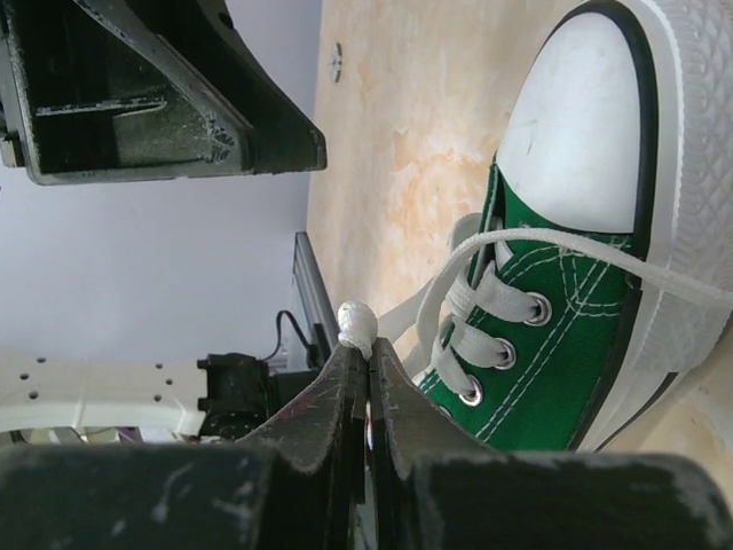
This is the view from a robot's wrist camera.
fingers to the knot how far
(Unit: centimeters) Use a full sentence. The gap from the gripper tips to the knot is around 1.8 centimeters.
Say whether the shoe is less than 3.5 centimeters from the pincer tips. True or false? false
